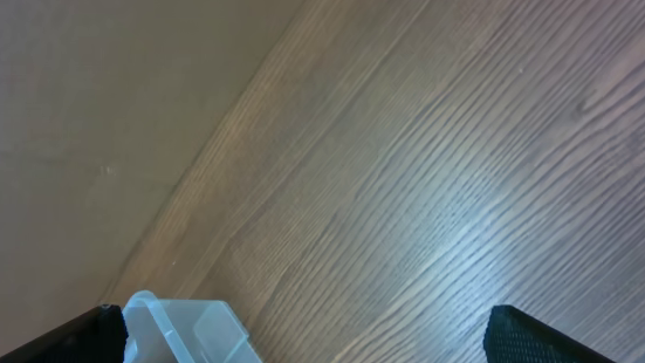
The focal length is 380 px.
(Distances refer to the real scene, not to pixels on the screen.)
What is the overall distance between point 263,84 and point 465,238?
1.164 ft

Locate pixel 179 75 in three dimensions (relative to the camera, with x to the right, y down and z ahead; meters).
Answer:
(-0.193, -0.143, 0.503)

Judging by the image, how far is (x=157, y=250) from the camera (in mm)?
627

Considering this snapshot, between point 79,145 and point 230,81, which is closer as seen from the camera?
point 79,145

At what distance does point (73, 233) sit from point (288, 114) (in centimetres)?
37.5

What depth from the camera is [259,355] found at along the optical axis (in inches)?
19.49

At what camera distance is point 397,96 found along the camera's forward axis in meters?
0.462

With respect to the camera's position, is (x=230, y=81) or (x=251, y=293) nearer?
(x=251, y=293)

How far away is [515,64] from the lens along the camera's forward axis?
15.90 inches

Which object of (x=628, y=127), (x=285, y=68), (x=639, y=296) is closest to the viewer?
(x=639, y=296)

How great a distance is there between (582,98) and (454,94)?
0.116 m

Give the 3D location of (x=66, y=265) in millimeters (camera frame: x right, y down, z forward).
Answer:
(-413, 135, 582)

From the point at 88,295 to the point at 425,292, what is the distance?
1.962ft

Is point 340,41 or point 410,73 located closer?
point 410,73

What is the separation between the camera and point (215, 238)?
0.567 meters

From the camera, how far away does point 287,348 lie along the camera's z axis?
1.566 ft

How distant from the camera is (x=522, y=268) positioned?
37.0cm

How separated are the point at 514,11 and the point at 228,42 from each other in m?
0.348

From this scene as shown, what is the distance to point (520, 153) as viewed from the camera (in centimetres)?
38.8

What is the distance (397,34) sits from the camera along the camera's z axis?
475 millimetres

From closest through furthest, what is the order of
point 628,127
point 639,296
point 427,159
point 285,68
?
point 639,296 < point 628,127 < point 427,159 < point 285,68

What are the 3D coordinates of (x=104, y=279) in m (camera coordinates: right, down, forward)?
(-0.395, 0.177, 0.659)

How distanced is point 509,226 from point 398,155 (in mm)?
139
